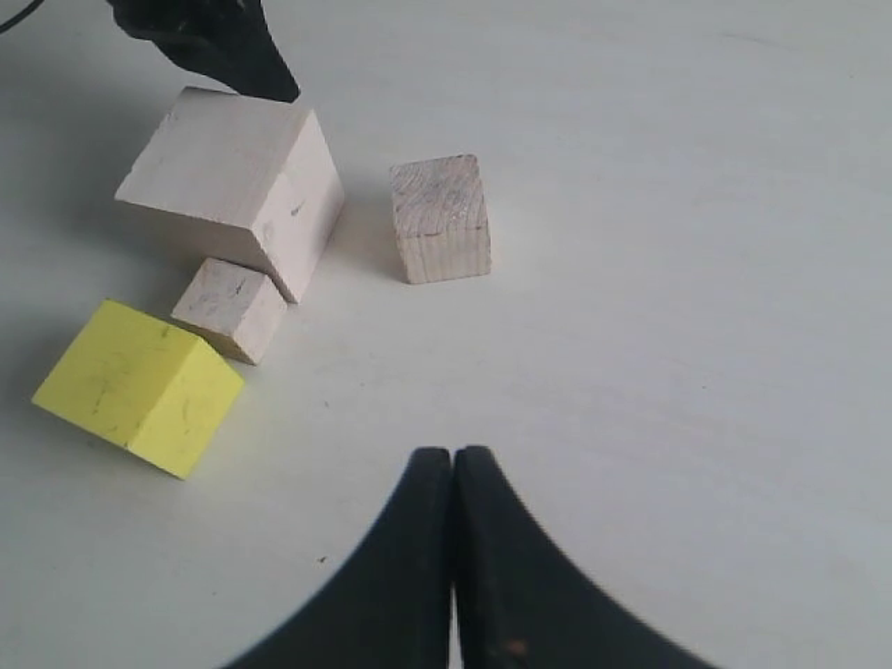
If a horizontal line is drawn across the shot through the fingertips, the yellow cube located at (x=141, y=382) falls above it.
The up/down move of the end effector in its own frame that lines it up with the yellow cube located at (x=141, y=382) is 2.9in down.
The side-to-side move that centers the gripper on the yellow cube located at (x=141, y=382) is 5.6in left.
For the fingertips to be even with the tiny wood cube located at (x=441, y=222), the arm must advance 9.9in.
